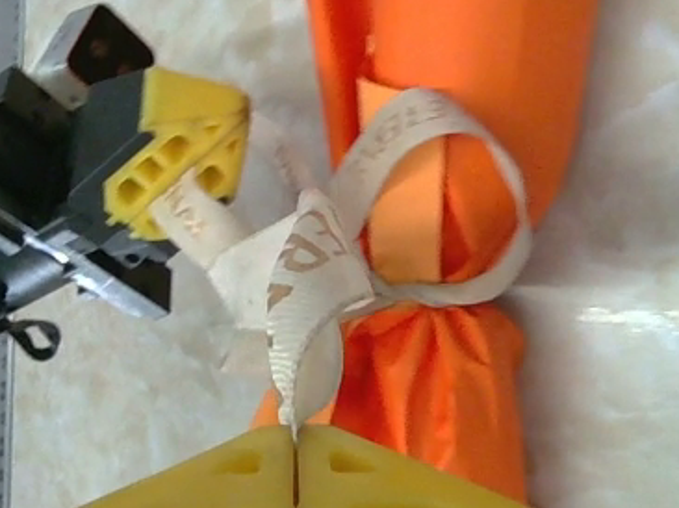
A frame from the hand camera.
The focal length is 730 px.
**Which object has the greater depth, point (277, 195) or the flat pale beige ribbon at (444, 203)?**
point (277, 195)

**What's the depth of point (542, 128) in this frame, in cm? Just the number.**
26.2

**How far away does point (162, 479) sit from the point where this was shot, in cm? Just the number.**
7.7

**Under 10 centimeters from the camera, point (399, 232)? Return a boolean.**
false

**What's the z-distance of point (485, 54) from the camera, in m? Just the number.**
0.251

